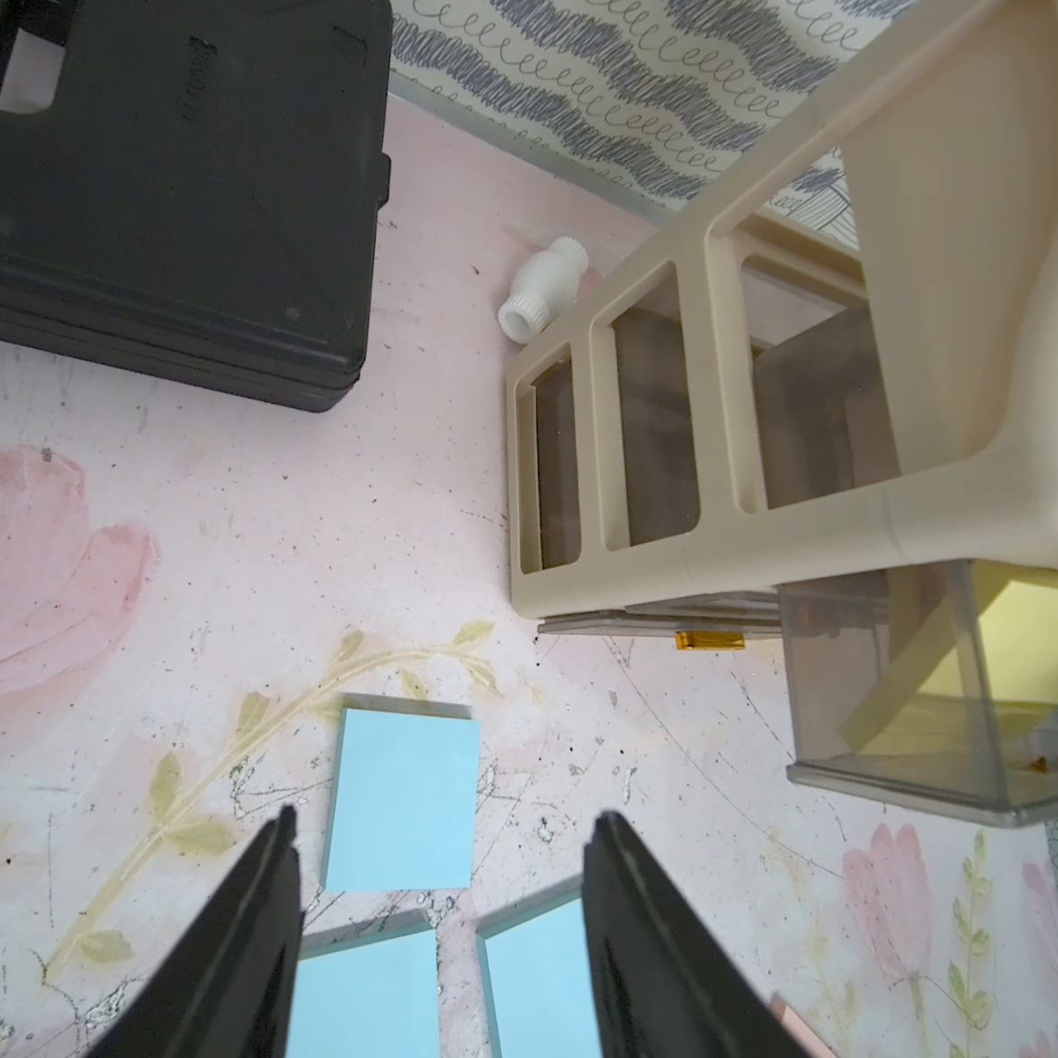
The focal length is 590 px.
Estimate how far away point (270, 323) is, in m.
0.265
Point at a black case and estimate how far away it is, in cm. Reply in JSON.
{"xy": [147, 226], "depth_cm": 24.9}
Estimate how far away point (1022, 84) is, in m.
0.164
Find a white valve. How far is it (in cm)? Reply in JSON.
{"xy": [547, 280], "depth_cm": 38.6}
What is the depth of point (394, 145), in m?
0.399
